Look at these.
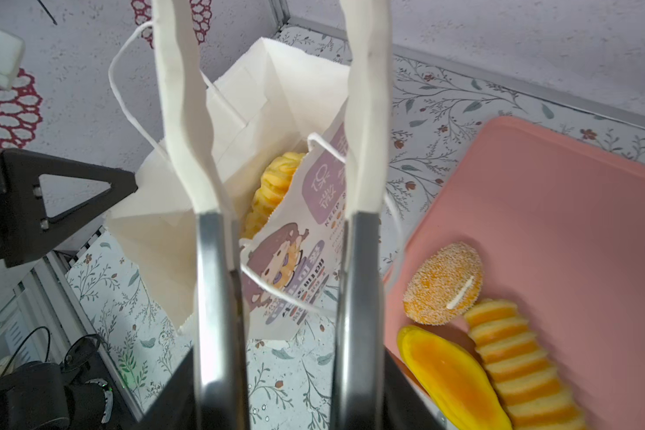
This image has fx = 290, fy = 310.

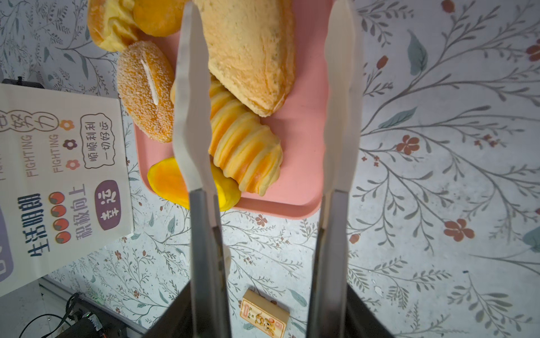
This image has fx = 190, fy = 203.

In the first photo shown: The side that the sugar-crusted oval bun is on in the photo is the right.
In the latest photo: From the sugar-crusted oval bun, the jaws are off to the right as seen in the photo.
